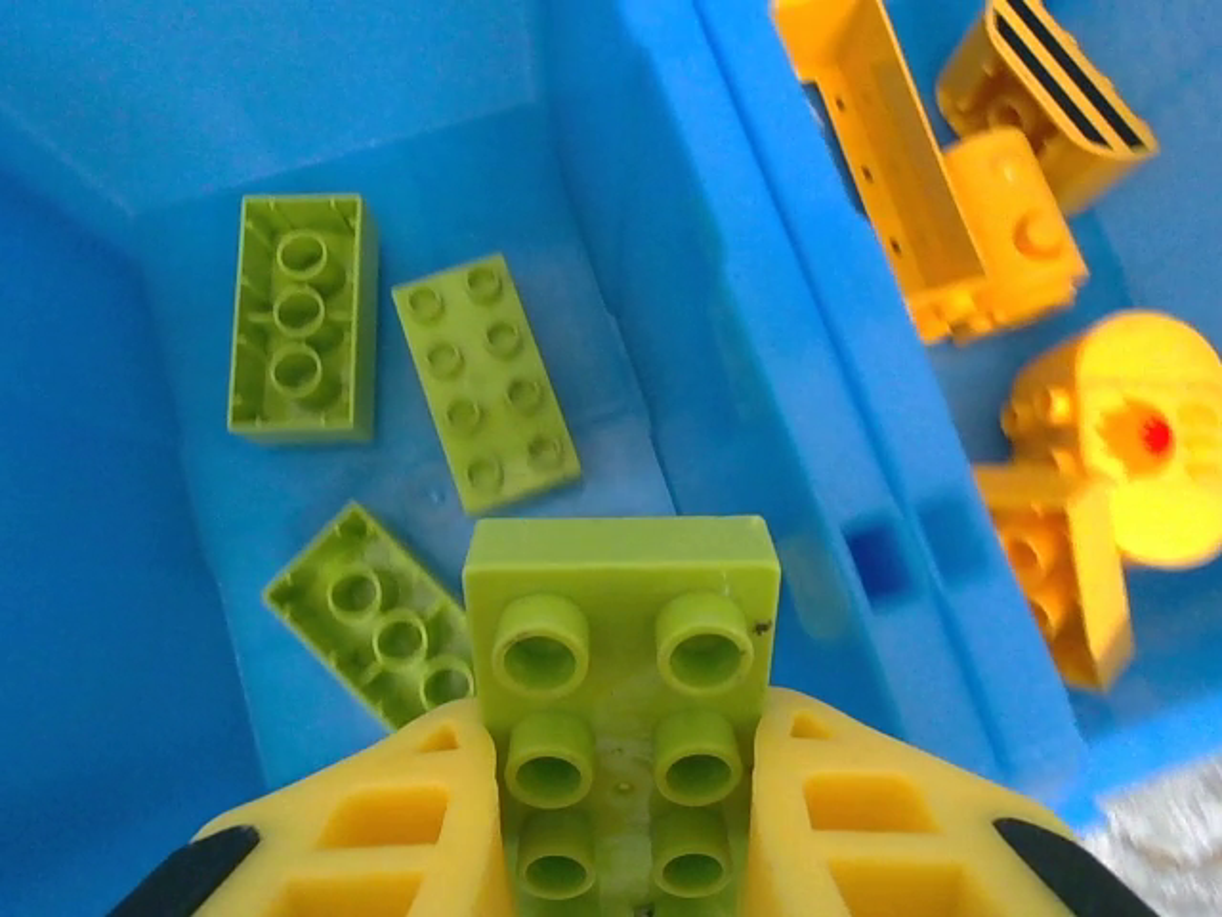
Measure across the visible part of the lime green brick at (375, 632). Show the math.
Real span ~ 3.1 cm
Endpoints: (336, 672), (430, 577)
Span in pixels = sqrt((430 - 336)**2 + (672 - 577)**2) = 134 px
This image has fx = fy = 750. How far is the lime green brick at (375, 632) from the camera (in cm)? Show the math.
Distance = focal length * real span / span in pixels = 750 * 3.1 / 134 = 17.4 cm
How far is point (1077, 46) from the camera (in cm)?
21.2
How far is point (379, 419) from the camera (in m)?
0.209
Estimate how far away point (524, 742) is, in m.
0.079
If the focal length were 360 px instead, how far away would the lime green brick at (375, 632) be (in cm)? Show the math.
Distance = focal length * real span / span in pixels = 360 * 3.1 / 134 = 8.3 cm
